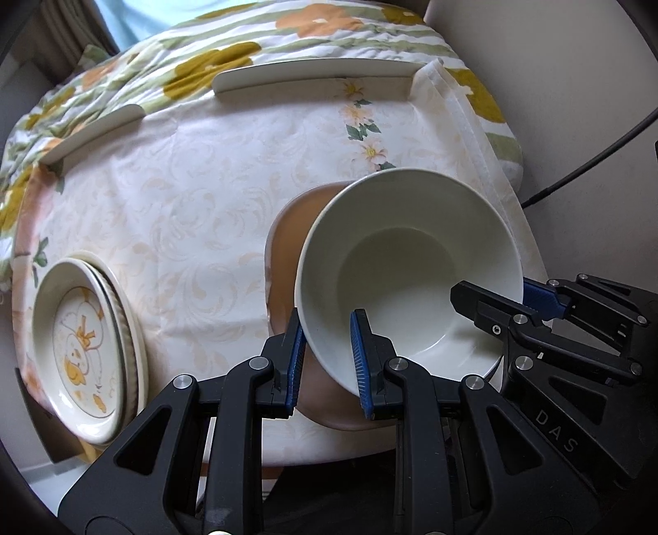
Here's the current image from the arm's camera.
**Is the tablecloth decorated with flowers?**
Yes, it is.

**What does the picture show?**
Black robot grippers reach over a cloth-covered table holding a large white bowl on a brownish mat or tray and some stacked dishes, with a floral-patterned bed behind.

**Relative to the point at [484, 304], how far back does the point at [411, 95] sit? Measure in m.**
About 0.157 metres.

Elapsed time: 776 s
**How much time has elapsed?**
776 s

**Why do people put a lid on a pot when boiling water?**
A lid traps heat, so the water boils sooner.

